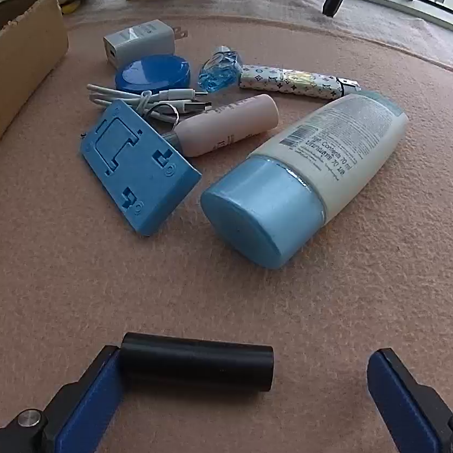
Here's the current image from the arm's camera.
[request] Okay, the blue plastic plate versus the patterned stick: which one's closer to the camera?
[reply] blue plastic plate
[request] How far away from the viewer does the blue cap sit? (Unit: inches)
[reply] 4.6
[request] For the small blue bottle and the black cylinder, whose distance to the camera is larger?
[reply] small blue bottle
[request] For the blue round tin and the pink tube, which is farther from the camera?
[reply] blue round tin
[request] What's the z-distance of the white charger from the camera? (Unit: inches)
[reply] 7.5
